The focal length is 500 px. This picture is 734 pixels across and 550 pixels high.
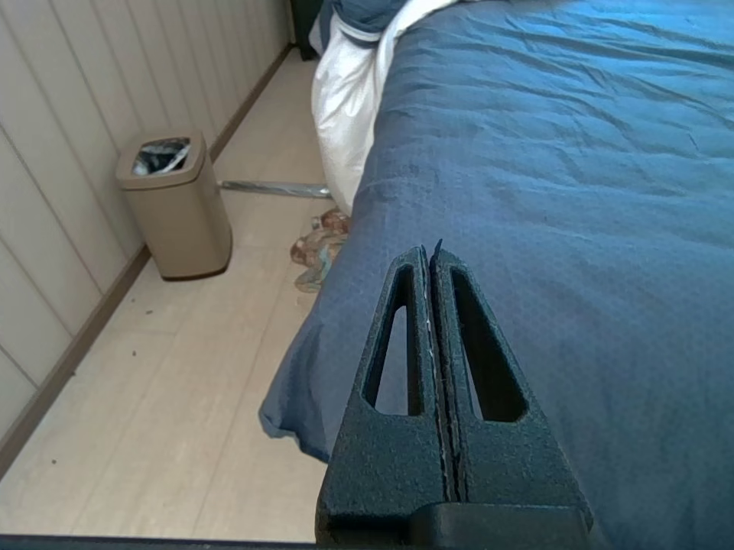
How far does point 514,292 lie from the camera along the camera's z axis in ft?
1.172

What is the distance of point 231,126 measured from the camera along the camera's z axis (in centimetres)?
160.2

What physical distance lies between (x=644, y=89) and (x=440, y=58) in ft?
0.819

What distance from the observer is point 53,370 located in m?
0.952

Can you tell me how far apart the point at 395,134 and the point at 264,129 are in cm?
119.2

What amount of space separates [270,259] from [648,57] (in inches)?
33.37

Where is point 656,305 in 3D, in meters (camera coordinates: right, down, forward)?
(0.206, 0.022, 0.346)

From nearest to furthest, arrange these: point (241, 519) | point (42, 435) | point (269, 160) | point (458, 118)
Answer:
point (458, 118) < point (241, 519) < point (42, 435) < point (269, 160)

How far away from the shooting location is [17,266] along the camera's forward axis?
86.6 cm

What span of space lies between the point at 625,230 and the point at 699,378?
124 millimetres

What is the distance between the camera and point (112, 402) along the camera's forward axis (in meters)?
0.933

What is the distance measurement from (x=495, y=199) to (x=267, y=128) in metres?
1.353

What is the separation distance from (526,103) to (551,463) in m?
0.538

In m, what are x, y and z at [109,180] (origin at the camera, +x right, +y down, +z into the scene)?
(-0.540, -0.198, 1.067)

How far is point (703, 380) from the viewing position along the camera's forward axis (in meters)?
0.325

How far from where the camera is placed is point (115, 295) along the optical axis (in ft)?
3.581

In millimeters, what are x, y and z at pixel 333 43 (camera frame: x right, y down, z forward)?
(-58, -409, 889)

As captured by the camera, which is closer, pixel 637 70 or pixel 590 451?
pixel 590 451

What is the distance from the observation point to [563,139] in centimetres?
48.6

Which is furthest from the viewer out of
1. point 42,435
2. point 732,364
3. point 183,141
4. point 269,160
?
point 269,160

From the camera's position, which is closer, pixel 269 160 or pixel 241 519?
pixel 241 519

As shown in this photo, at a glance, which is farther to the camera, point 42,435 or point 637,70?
point 42,435

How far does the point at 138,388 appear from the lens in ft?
3.113
